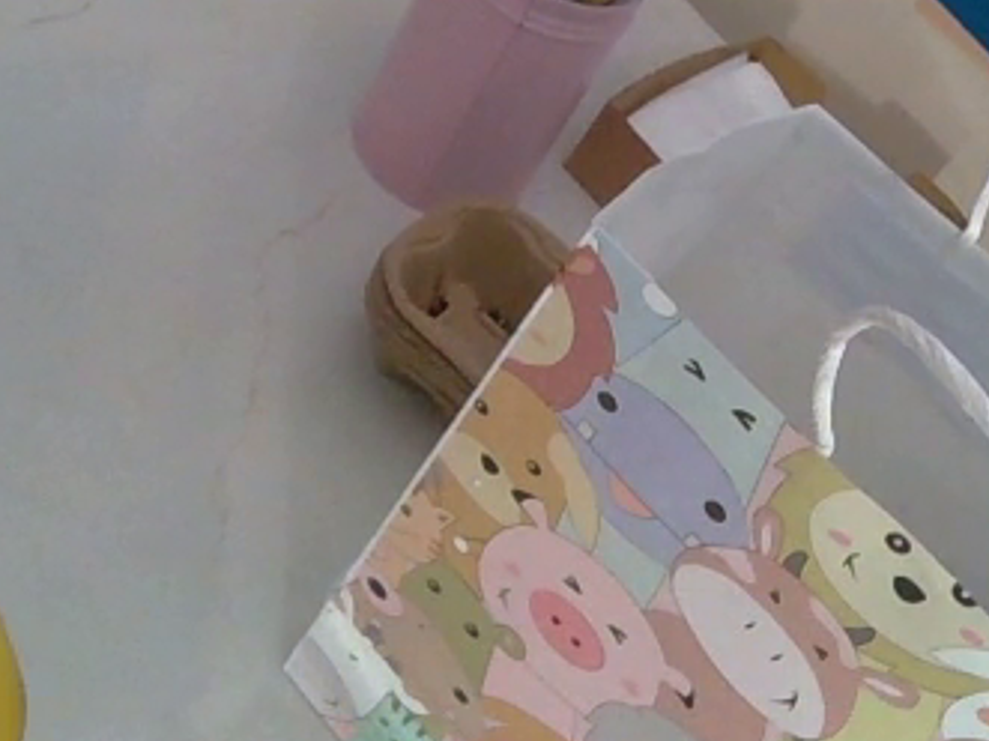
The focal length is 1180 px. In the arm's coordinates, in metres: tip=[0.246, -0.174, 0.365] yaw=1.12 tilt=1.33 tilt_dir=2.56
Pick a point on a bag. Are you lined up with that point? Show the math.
Bag: at (649, 667)
Spot straight below the gripper: below the picture
Offset right in the picture ≈ 0.107 m
Offset up in the picture ≈ 0.107 m
Picture right, in the arm's axes = (cos(yaw), sin(yaw)) = (cos(1.12), sin(1.12)) = (0.436, 0.900)
Picture up, in the arm's axes = (-sin(yaw), cos(yaw)) = (-0.900, 0.436)
Move = offset right × picture right + offset up × picture up = 0.107 × (0.436, 0.900) + 0.107 × (-0.900, 0.436) = (-0.050, 0.143) m
New position = tip + move = (0.246, -0.174) + (-0.050, 0.143) = (0.196, -0.031) m
Distance to move = √((-0.050)² + 0.143²) = 0.151 m
Lined up (within 0.02 m)? 0.151 ≥ 0.02, so no
